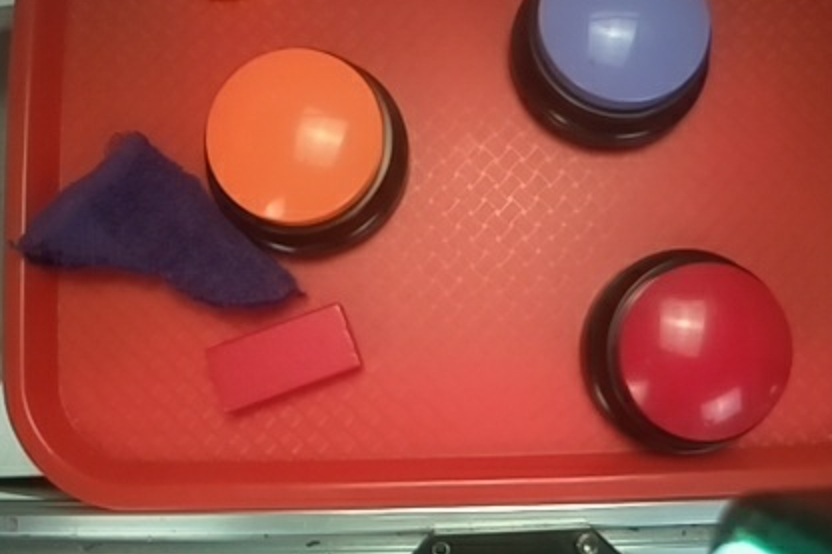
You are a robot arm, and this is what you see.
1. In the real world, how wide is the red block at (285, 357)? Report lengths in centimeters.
approximately 3.0 centimeters
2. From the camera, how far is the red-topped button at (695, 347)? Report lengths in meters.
approximately 0.256 meters
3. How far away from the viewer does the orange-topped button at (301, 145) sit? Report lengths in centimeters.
approximately 25.7 centimeters
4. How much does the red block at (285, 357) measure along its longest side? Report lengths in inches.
approximately 2.5 inches
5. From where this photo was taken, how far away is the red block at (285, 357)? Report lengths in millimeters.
approximately 283 millimeters
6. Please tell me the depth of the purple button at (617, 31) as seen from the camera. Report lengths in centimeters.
approximately 26.4 centimeters
